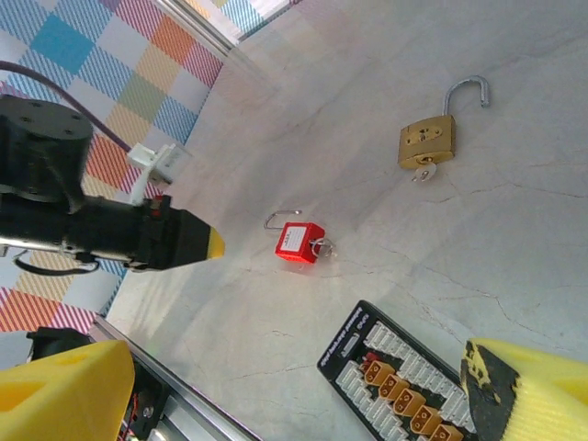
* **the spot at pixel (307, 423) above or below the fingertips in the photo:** below
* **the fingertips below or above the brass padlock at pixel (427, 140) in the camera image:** below
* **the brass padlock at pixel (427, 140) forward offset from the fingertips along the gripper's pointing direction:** 24 centimetres
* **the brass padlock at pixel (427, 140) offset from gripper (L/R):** 12 centimetres to the right
